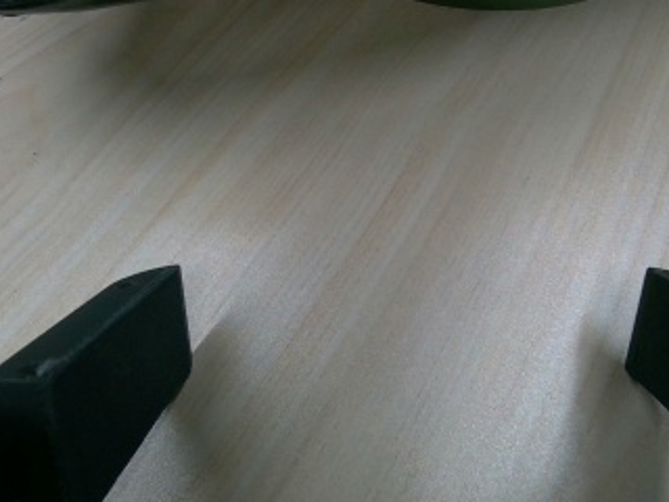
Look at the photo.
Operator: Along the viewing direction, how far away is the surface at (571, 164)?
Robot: 118 millimeters
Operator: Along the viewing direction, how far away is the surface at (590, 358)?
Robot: 95 millimeters
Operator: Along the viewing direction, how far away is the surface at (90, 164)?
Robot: 127 millimeters
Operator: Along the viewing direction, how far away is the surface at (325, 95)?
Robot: 134 millimeters
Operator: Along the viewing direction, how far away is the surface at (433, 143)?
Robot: 124 millimeters
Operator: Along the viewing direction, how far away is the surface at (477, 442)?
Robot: 89 millimeters
